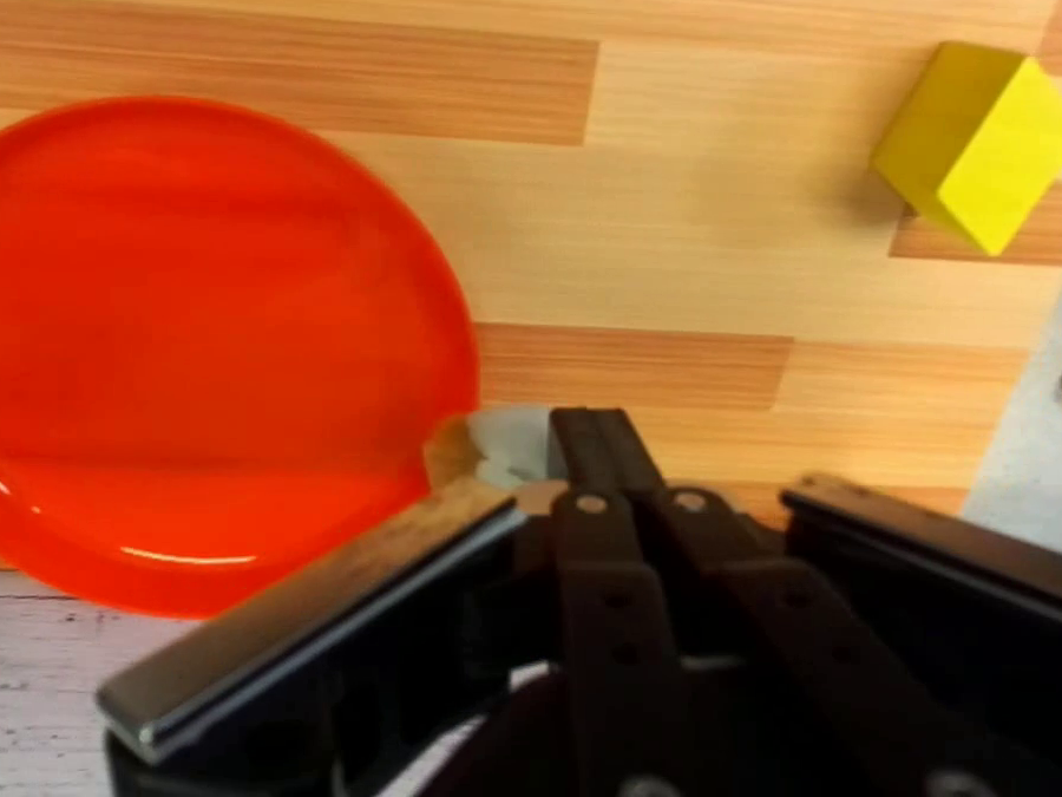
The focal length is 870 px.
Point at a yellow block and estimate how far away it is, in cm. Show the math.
Position in the image: (976, 149)
Opposite edges: (911, 95), (1051, 182)
Size in the image = sqrt((1051 - 911)^2 + (182 - 95)^2) = 165 px
Real size ≈ 4.6 cm
Distance from the camera = focal length * real size / size in the image = 870 * 4.6 / 165 = 24.3 cm
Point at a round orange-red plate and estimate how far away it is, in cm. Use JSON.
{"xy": [174, 344], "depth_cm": 28.2}
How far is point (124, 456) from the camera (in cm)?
29.9
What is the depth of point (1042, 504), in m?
1.173
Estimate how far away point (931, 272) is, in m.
0.292
